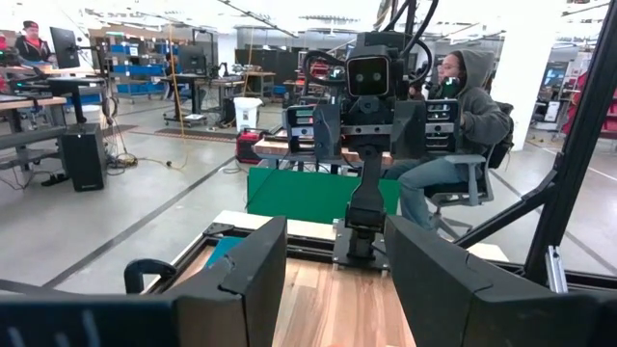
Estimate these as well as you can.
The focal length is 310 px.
**How far is pixel (58, 103) from me, looking through this camera? Roughly is fine.**
Approximately 10 ft.

**pixel (206, 69) or pixel (416, 306) nearer to camera**
Pixel (416, 306).

**Camera distance of pixel (522, 48)? Roughly is fine.**
Approximately 14 ft.

**If I'm looking through this camera, how far away is pixel (155, 238)? Roughly is fine.**
Approximately 8 ft.

